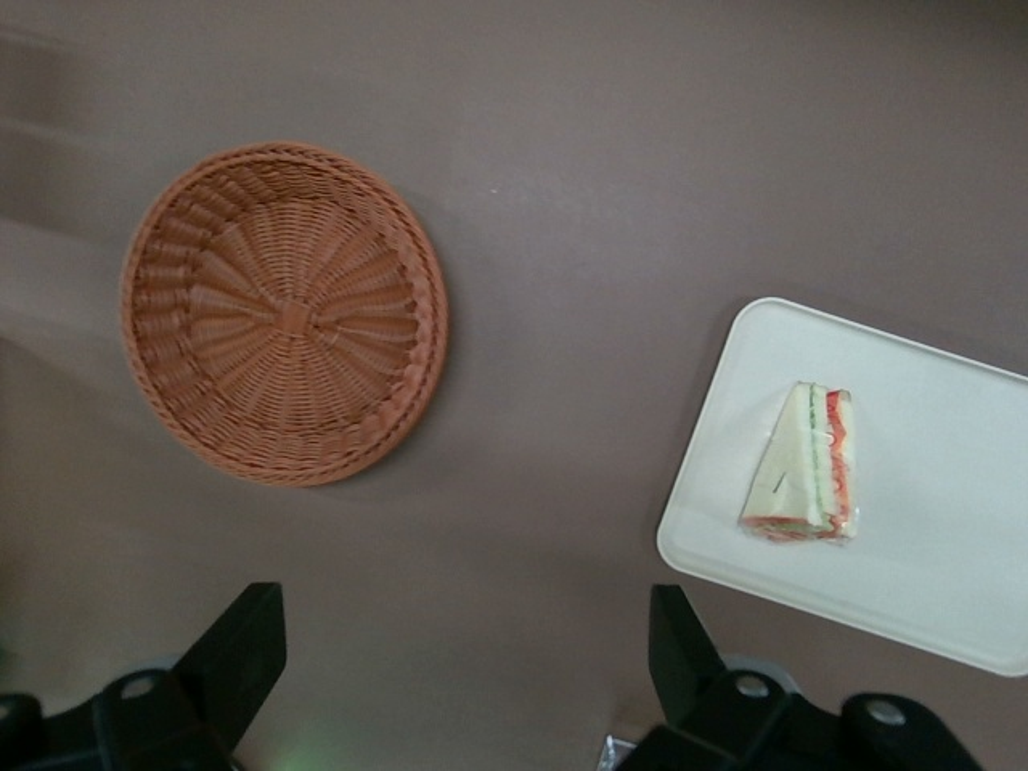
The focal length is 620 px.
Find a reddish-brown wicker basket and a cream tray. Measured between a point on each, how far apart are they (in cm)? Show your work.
Reddish-brown wicker basket: at (285, 314), depth ≈ 57.2 cm
Cream tray: at (942, 571), depth ≈ 57.3 cm
Gap across the image ≈ 65.2 cm
Depth gap = 57.3 − 57.2 = 0.1 cm
Total distance = √(gap across the image² + depth gap²) = √(65.2² + 0.1²) = 65.2 cm
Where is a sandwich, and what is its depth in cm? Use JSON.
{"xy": [807, 466], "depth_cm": 49.8}
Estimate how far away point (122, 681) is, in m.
0.104
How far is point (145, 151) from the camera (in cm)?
57.6
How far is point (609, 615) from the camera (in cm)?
60.1
